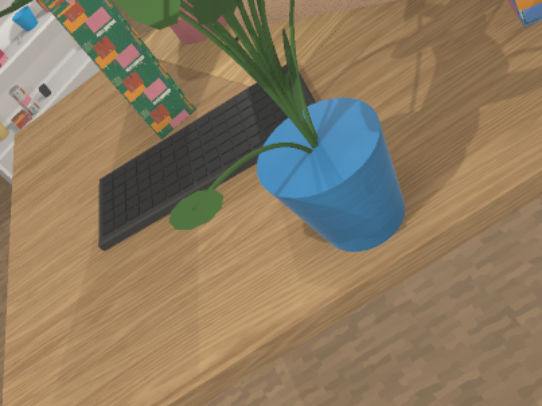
> At what distance from the camera does the keyboard at (187, 163) appear?
[a] 730 mm
[b] 436 mm
[a]
> Checking: how far is pixel (365, 140) from my camera right now?
[a] 489 mm
[b] 247 mm
[a]
> What's the depth of pixel (486, 241) in this frame?
[a] 668 mm
[b] 1403 mm
[b]
